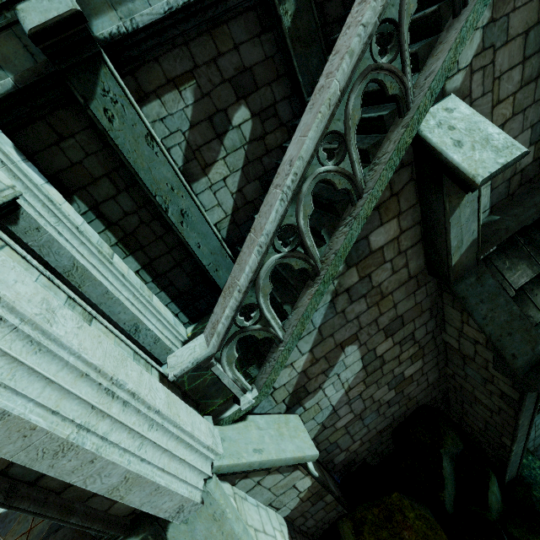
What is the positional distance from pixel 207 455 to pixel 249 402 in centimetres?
86

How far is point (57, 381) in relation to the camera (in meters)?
2.14

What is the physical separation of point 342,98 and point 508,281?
13.2ft

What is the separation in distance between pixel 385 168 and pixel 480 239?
218cm

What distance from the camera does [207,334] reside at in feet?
11.4

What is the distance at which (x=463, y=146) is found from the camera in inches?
122

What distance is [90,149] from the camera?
427 centimetres

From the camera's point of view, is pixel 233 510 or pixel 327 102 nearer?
pixel 327 102

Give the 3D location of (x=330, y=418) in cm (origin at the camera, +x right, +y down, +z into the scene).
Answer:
(123, 303, 549)

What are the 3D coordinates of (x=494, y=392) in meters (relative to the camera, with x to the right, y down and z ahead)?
(4.26, 2.33, 5.13)

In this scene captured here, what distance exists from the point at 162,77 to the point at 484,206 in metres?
5.65

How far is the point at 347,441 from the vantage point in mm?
6184

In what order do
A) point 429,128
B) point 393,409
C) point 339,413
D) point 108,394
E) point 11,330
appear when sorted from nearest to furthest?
point 11,330 → point 108,394 → point 429,128 → point 339,413 → point 393,409

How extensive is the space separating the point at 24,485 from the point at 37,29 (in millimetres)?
4831

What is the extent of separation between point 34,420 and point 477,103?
586 cm

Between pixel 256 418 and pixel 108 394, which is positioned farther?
pixel 256 418

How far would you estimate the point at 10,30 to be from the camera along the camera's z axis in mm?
3316

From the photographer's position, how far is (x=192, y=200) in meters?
4.92

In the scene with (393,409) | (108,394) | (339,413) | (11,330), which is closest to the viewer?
(11,330)

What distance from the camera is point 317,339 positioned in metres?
4.34

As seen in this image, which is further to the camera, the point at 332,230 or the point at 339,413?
the point at 339,413

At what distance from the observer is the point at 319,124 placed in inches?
106

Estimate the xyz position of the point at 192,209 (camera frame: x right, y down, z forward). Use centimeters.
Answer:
(-143, -111, 499)
